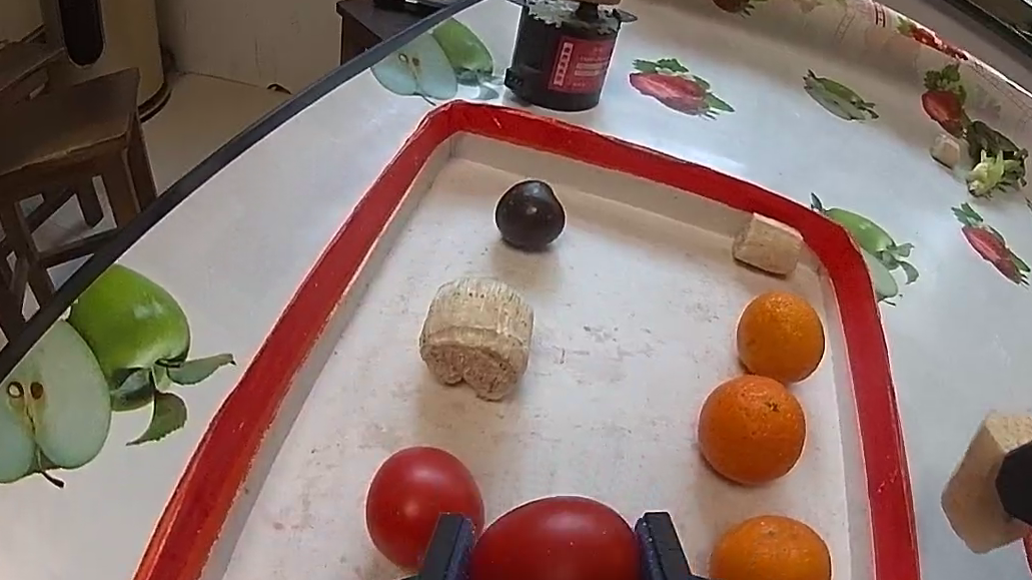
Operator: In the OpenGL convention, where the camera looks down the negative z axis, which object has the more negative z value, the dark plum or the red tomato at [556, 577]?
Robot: the dark plum
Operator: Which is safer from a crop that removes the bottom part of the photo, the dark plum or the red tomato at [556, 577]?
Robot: the dark plum
